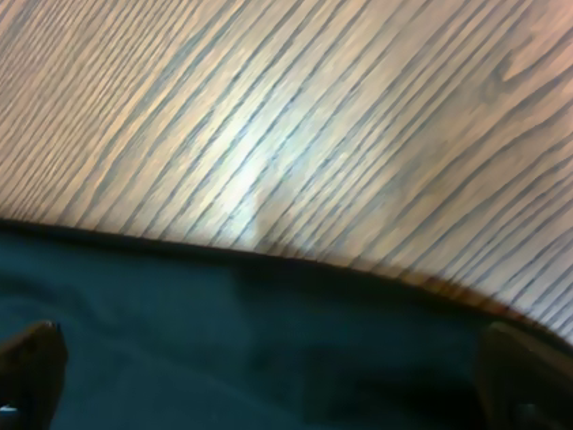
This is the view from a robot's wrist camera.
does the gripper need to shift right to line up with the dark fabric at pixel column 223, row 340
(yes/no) No.
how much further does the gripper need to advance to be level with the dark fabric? 9.6 cm.
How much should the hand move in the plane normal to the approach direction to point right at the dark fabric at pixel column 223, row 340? Left: 2.3 cm, down: 9.3 cm.
